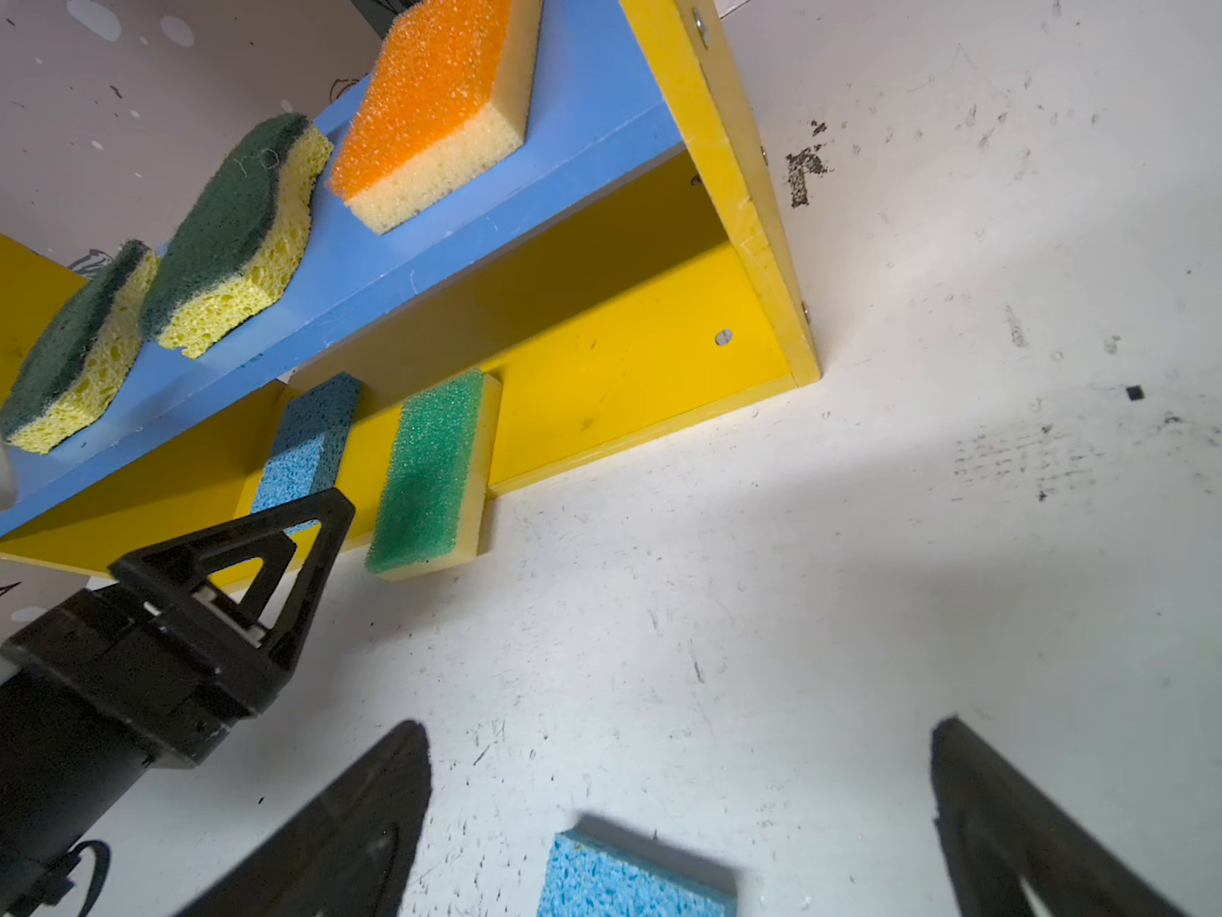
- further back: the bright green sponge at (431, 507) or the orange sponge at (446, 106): the bright green sponge
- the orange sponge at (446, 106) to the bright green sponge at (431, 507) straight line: 20.4 cm
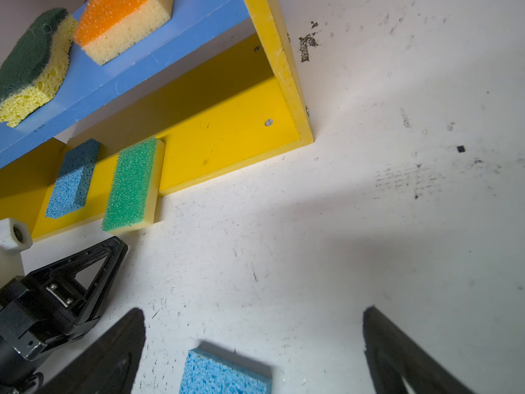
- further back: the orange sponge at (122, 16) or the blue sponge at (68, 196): the blue sponge
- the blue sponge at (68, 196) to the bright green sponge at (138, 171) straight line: 15.9 cm
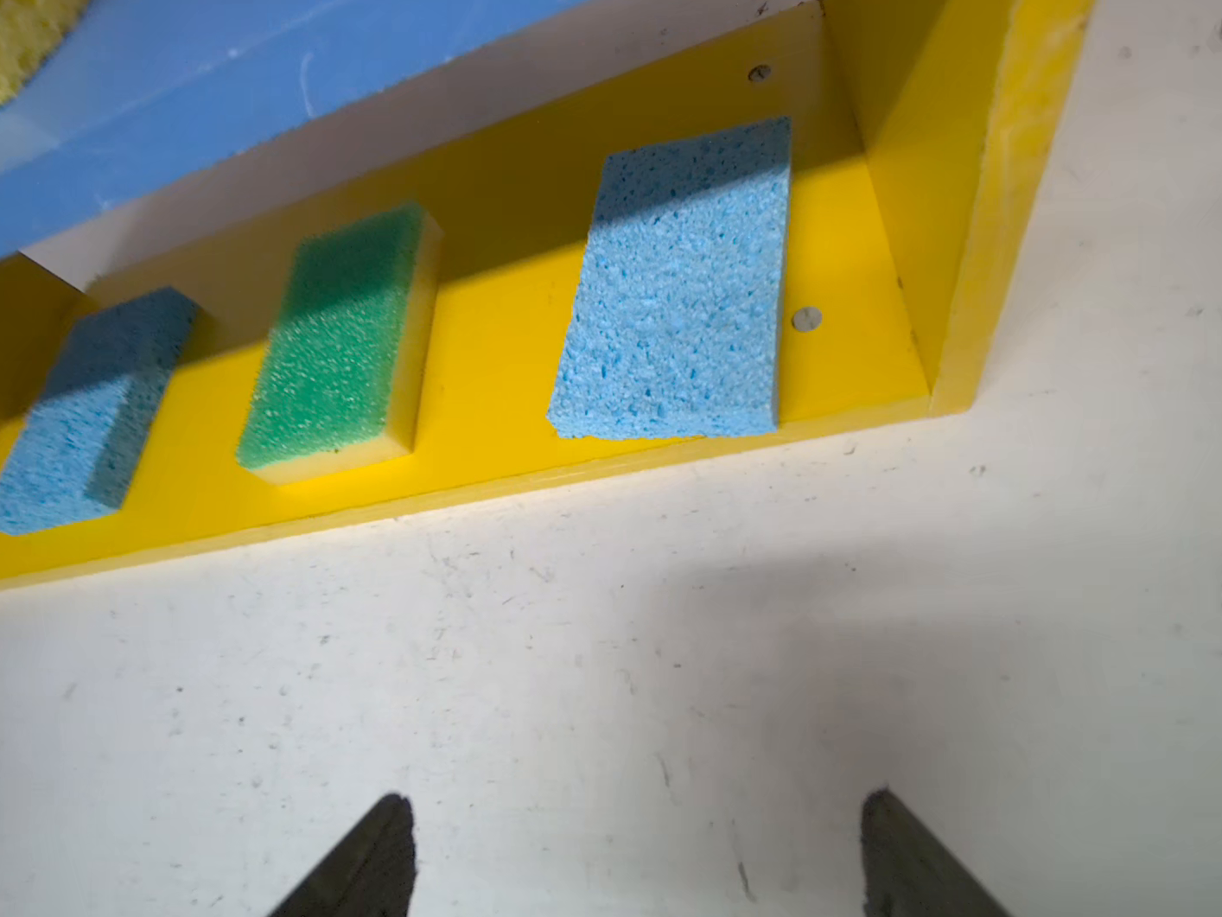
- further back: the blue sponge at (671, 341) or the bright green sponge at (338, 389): the bright green sponge
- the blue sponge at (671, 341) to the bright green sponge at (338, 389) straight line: 13.2 cm
